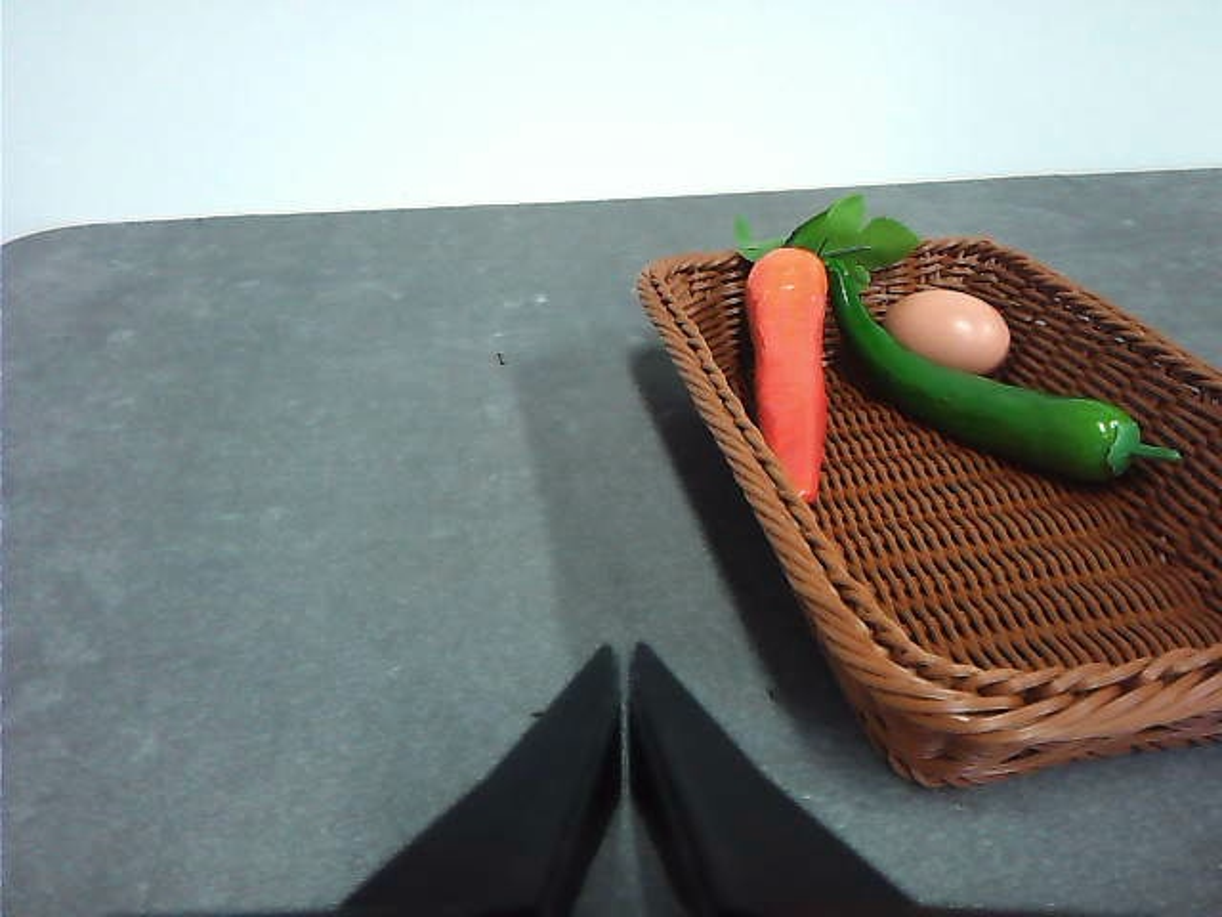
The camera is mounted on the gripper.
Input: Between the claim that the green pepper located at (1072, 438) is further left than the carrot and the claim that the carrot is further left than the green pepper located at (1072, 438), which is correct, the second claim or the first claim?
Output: The second claim.
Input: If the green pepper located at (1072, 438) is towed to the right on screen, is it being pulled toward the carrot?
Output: No.
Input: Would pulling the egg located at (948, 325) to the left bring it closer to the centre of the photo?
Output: Yes.
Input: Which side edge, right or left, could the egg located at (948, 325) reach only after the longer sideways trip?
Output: Left.
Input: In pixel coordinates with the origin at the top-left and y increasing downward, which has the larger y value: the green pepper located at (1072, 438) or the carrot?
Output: The green pepper.
